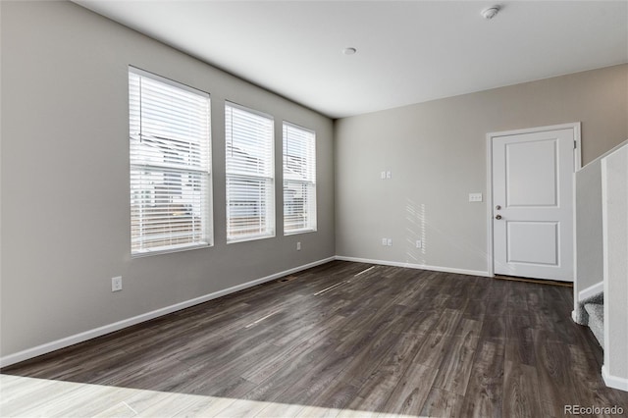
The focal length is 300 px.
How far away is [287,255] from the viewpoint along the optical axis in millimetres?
4680

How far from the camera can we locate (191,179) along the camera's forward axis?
3.33 meters

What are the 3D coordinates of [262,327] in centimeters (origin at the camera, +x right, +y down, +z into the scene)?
(-47, 108, 274)

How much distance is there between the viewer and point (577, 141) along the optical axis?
388 centimetres

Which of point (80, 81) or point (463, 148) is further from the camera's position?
point (463, 148)

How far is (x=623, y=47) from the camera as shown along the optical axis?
3.27m

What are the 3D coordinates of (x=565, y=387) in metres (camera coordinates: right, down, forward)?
(1.51, 1.07, 1.79)

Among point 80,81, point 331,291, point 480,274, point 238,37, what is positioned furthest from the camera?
point 480,274

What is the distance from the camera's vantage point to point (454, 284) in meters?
4.12

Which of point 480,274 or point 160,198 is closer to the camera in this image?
point 160,198

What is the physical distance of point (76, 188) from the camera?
2432 millimetres

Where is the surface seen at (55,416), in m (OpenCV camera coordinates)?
(-1.37, 1.10, 1.59)

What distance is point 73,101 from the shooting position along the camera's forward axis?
2.43 meters

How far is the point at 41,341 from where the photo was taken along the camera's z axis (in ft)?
7.42

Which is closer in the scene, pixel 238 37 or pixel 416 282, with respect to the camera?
pixel 238 37

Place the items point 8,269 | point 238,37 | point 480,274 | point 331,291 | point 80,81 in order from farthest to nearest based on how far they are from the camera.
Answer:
1. point 480,274
2. point 331,291
3. point 238,37
4. point 80,81
5. point 8,269

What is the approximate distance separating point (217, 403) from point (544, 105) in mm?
5042

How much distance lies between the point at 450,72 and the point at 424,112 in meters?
1.15

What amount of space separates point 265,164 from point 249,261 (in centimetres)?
140

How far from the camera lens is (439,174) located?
4.83 metres

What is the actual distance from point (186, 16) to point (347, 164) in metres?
3.70

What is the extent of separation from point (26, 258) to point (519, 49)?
16.1 feet

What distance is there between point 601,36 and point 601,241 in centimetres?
210
